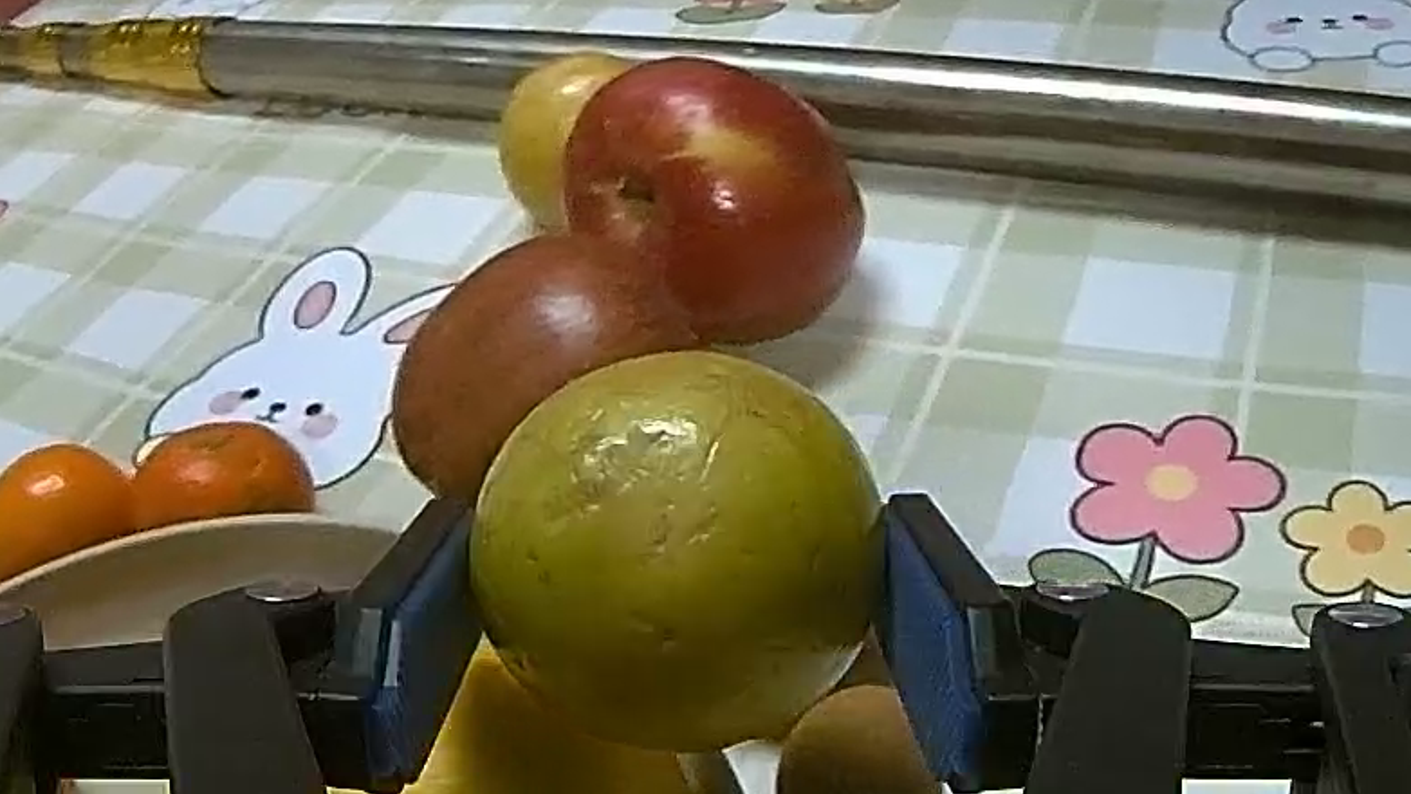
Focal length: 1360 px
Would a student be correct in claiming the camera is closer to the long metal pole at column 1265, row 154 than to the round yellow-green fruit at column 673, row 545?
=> No
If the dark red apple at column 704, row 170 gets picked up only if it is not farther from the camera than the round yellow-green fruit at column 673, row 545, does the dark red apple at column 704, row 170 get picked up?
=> No
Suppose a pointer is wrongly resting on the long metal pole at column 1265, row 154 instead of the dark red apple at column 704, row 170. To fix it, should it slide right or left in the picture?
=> Left
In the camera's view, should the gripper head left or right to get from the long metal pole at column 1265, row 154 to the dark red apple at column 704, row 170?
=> Left
